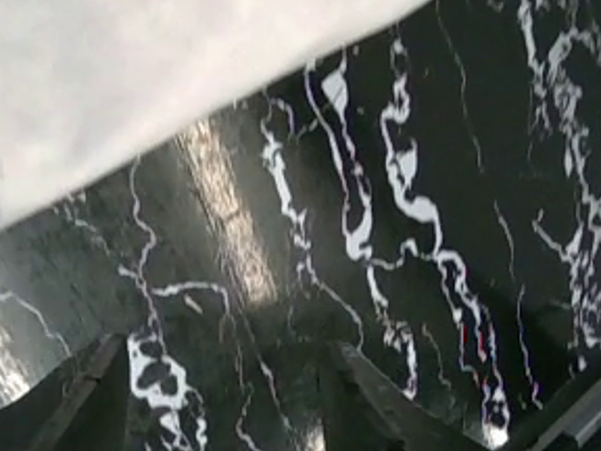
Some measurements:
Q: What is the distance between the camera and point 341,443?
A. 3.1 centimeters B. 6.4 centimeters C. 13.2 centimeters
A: C
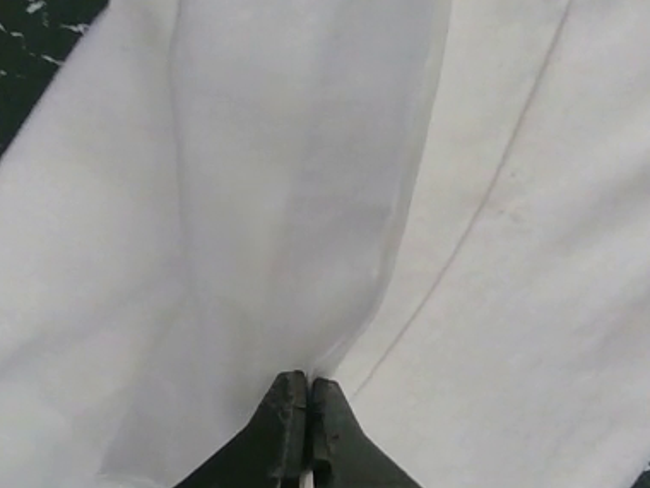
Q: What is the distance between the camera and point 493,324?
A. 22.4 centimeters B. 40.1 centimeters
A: A
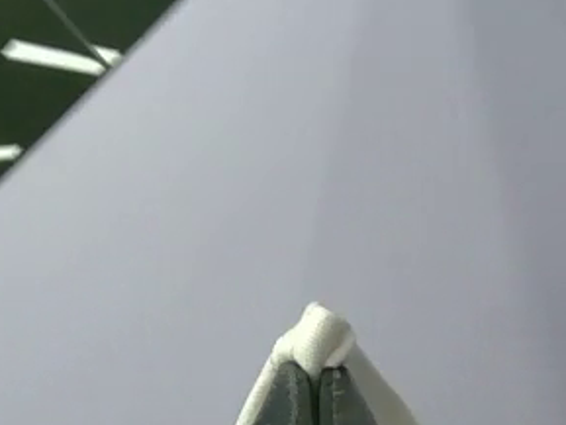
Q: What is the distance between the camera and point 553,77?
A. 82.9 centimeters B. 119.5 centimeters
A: A
